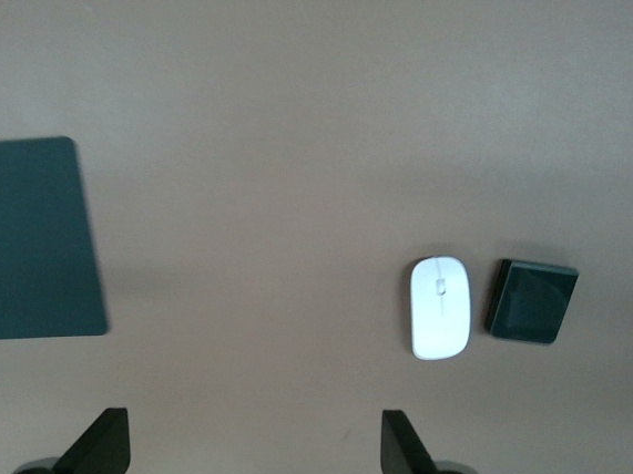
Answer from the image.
the phone - width (cm): 8.0
the mouse - width (cm): 6.1
